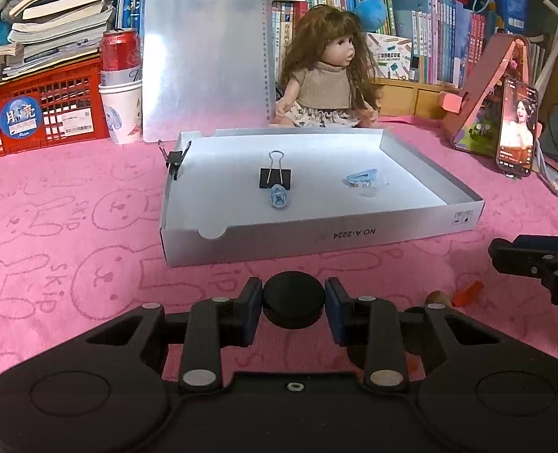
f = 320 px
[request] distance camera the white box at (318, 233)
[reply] 0.241 meters
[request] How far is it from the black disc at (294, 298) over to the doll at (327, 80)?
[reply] 0.464 meters
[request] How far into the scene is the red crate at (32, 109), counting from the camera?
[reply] 0.416 meters
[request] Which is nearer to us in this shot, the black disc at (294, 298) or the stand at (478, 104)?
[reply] the black disc
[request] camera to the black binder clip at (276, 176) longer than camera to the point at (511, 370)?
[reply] yes
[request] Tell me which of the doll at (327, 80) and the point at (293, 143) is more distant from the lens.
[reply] the doll at (327, 80)
